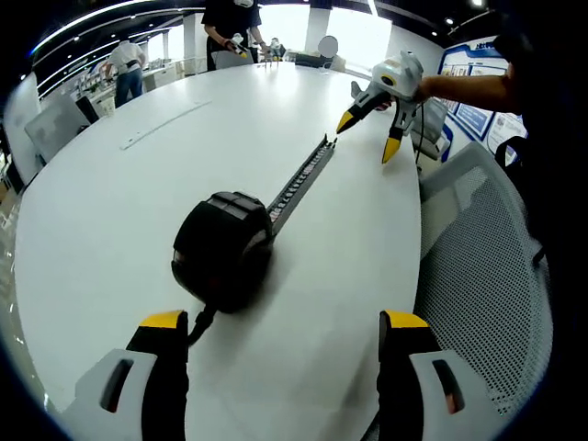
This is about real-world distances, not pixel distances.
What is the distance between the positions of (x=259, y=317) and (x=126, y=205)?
9.62 inches

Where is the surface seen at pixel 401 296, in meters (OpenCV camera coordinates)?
(0.125, 0.082, 0.183)

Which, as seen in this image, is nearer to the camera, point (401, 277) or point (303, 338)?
point (303, 338)

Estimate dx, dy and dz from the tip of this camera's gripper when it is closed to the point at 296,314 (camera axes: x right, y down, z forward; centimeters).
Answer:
(0.2, 2.4, 4.8)

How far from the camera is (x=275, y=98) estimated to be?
51.1cm

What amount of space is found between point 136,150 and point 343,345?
481mm

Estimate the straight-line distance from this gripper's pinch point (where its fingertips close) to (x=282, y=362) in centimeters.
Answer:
6.4

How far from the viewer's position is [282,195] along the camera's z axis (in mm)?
242

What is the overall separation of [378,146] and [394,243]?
10.74 inches

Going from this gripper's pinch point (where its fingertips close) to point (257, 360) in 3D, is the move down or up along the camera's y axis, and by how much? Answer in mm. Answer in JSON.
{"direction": "down", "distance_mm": 57}

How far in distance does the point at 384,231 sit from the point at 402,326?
0.567 feet

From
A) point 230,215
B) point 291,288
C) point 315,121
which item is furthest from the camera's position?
point 315,121

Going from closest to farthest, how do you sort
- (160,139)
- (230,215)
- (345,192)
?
(230,215)
(345,192)
(160,139)

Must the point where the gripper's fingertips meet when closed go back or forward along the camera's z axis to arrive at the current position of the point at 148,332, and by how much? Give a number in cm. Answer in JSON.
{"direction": "back", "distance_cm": 5.0}

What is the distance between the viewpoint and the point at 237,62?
100.6cm

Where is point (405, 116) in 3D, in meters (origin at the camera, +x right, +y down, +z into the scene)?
(0.207, -0.194, 0.264)

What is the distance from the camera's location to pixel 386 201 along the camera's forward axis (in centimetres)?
27.2

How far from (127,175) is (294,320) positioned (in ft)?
1.140

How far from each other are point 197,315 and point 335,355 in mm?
128

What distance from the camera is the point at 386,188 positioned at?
0.293 metres

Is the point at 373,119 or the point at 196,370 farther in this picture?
the point at 373,119

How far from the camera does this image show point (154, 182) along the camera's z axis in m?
0.240

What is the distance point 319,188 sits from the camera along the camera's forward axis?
0.267 meters

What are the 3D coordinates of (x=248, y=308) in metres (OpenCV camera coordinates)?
(-0.038, 0.076, 0.161)

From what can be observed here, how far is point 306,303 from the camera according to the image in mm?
171

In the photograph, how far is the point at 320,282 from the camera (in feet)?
0.610

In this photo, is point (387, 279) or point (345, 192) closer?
point (387, 279)
